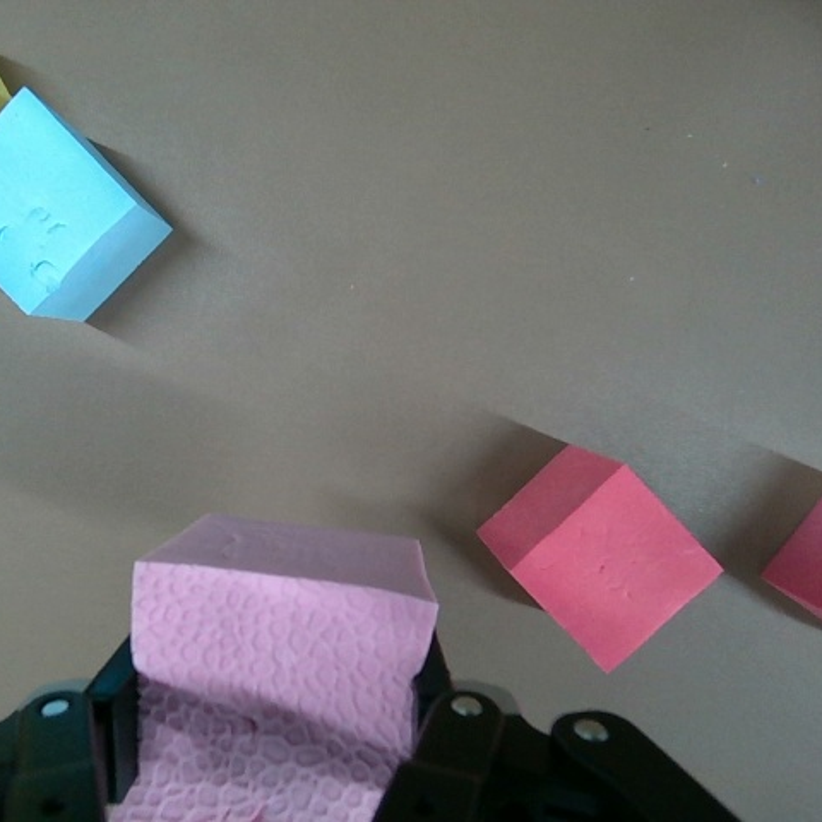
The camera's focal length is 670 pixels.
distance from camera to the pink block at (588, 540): 25.7 centimeters
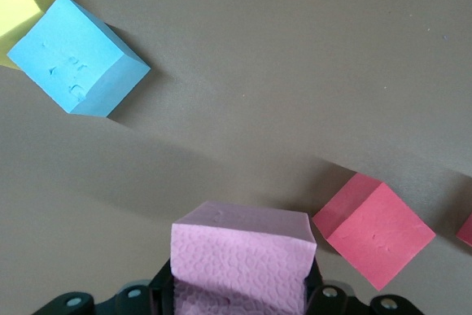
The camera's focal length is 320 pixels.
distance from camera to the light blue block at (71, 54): 22.4 centimeters
